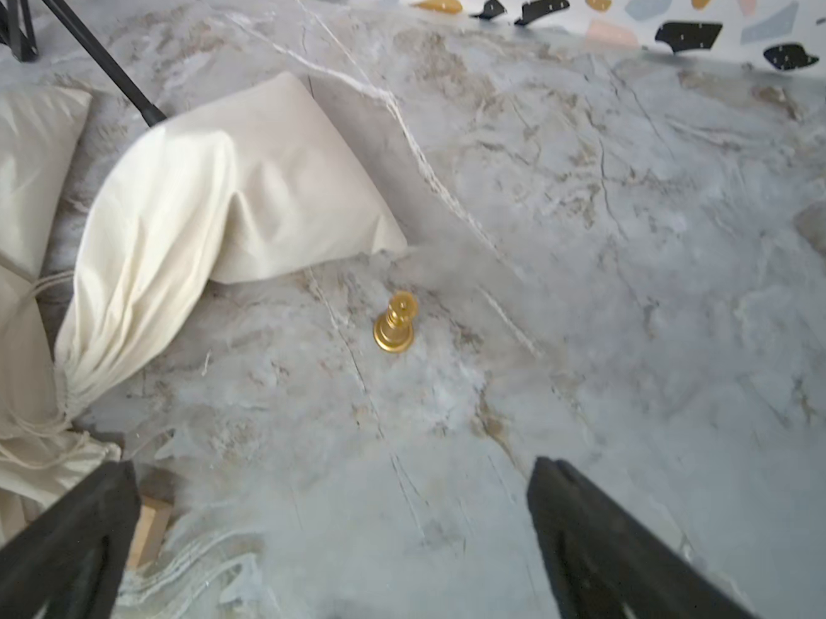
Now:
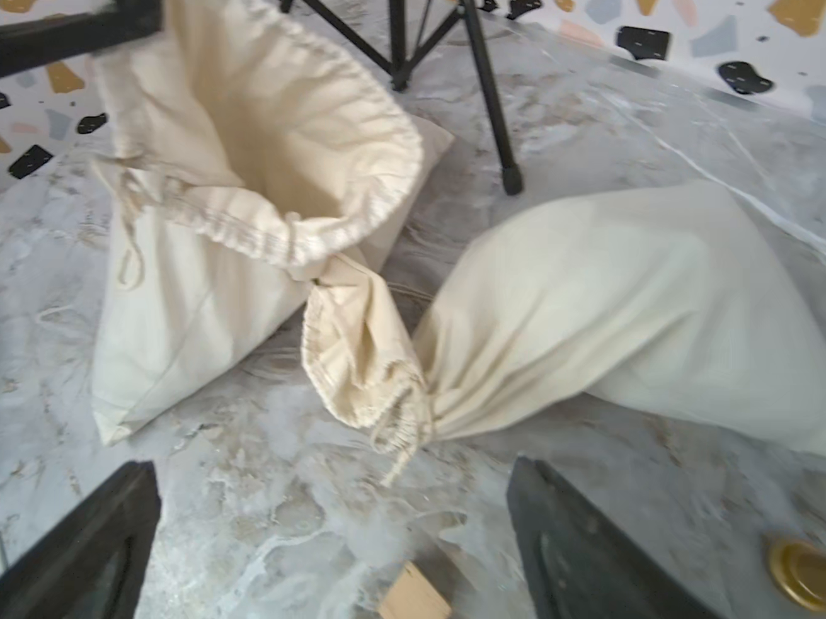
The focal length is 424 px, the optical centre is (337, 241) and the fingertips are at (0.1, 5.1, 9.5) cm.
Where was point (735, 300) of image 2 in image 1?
[266, 169]
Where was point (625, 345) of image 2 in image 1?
[212, 236]
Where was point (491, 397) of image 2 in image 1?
[133, 329]
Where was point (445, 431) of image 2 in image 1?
[112, 378]
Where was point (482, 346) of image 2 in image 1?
[114, 288]
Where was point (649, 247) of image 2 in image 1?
[206, 149]
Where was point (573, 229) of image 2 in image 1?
[153, 155]
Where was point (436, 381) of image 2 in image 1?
[85, 340]
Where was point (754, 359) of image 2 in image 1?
[303, 206]
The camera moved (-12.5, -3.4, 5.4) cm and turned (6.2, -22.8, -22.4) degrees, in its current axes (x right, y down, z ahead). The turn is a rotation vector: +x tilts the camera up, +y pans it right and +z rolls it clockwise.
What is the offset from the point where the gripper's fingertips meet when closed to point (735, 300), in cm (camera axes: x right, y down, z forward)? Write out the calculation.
Match in image 1: (266, 169)
Lens distortion: small
With the camera's turn undone = (266, 169) rotated by (-6.2, 22.8, 22.4) degrees = (457, 225)
Parallax in x = 457 - 735 = -278 px
Pixels from centre = 457 - 337 = 120 px
Depth = (focal length · move right - pixels from centre · move ahead) / parallax = (424 · (-12.5) - 120 · 5.4) / (-278) = (-5300 - 648) / (-278) = -5948 / (-278) = 21.4 cm
Right of the camera ≈ 20.2 cm
Down from the camera ≈ 2.8 cm
From the fingertips = (right, down, depth) - fingertips = (20.2, 2.8, 21.4) - (0.1, 5.1, 9.5) = (20.1, -2.3, 11.9) cm
Between the fingers? no
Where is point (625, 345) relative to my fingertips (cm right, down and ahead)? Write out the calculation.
Match in image 1: (212, 236)
Lens distortion: small
With the camera's turn undone = (212, 236) rotated by (-6.2, 22.8, 22.4) degrees = (382, 267)
Parallax in x = 382 - 625 = -243 px
Pixels from centre = 382 - 337 = 45 px
Depth = (focal length · move right - pixels from centre · move ahead) / parallax = (424 · (-12.5) - 45 · 5.4) / (-243) = (-5300 - 243) / (-243) = -5543 / (-243) = 22.8 cm
Right of the camera ≈ 15.5 cm
Down from the camera ≈ 5.3 cm
From the fingertips = (right, down, depth) - fingertips = (15.5, 5.3, 22.8) - (0.1, 5.1, 9.5) = (15.4, 0.2, 13.3) cm
Between the fingers? no
